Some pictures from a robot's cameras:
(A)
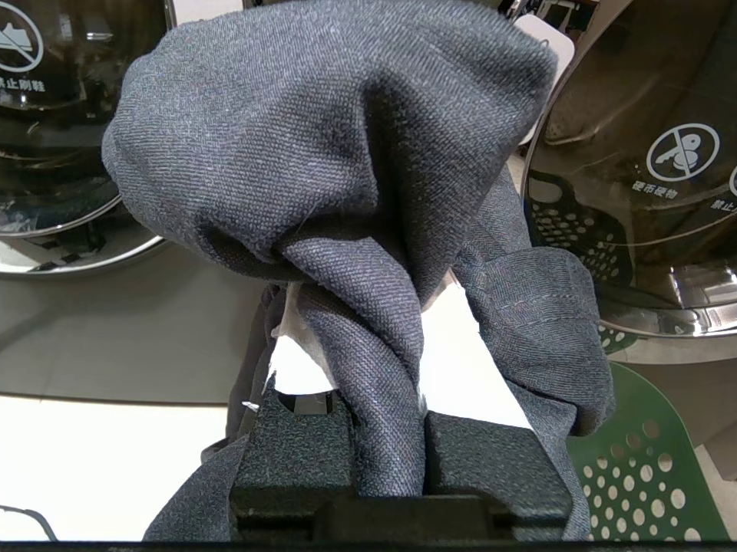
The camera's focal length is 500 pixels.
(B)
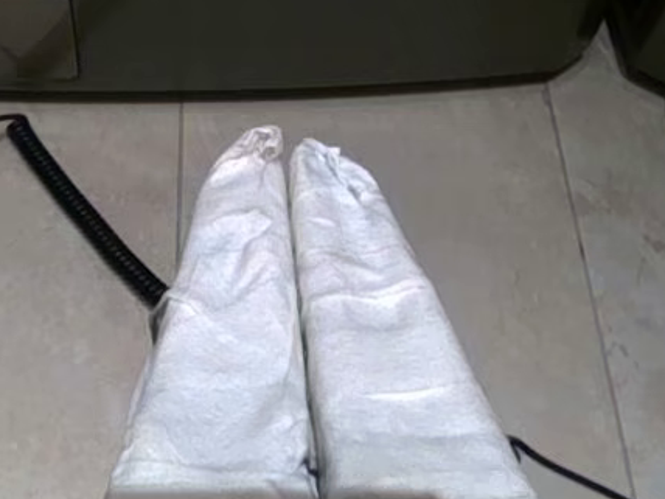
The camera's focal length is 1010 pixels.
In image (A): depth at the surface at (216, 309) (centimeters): 59.5
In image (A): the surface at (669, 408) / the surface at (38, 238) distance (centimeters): 69.8
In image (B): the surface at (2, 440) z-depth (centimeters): 71.9
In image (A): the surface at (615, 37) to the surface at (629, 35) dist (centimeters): 1.0
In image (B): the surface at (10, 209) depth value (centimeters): 81.4
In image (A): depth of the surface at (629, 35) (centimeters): 36.1
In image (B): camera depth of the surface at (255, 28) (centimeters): 80.8
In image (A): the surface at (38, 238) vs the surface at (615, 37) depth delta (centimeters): 12.0
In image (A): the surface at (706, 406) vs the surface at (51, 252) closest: surface at (51, 252)
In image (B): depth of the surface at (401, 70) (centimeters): 88.2
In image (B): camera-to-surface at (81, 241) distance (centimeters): 80.9
